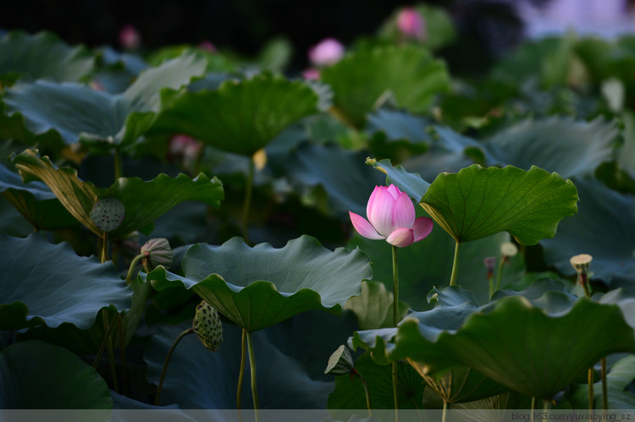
<question>Order the lotus stem @ 247,200 and the lotus seed pod @ 207,326 by distance to the camera: which is closest?</question>
<answer>The lotus seed pod.</answer>
<question>What's the depth to the pink lotus flower @ 391,218? [cm]</question>
<answer>176 centimeters.</answer>
<question>The point at 231,137 or the green lotus leaf @ 268,278, farther from camera?</question>
<answer>The point at 231,137.</answer>
<question>Which is closer to where the photo was taken from, the point at 442,271 or the point at 313,226?</question>
<answer>The point at 442,271.</answer>
<question>Estimate the camera's range to the point at 461,214. [cm]</question>
<answer>180 centimeters.</answer>
